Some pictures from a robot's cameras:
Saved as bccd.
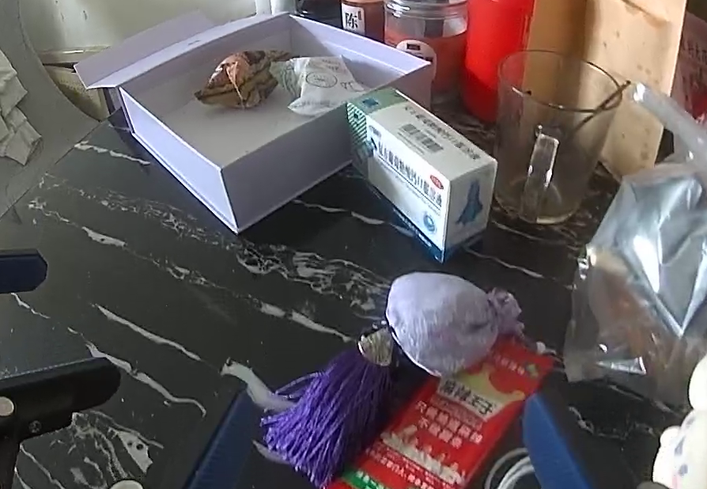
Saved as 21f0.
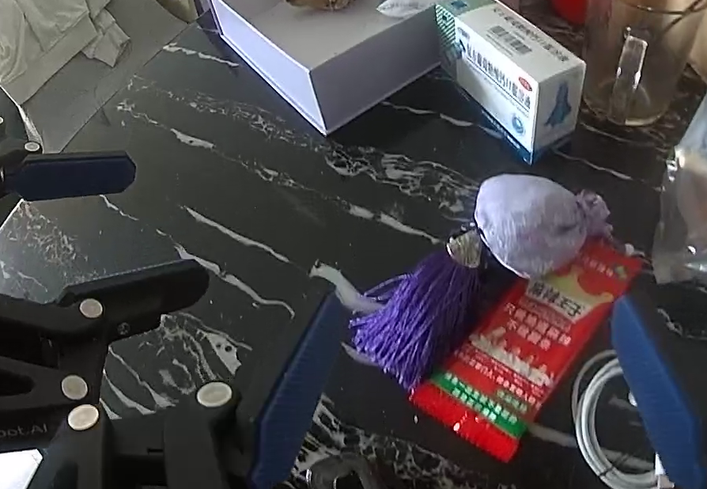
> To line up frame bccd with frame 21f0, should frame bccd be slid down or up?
Up
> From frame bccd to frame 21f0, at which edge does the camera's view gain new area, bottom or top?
Bottom
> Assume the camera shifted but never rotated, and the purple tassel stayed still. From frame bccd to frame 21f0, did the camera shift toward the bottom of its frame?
Yes
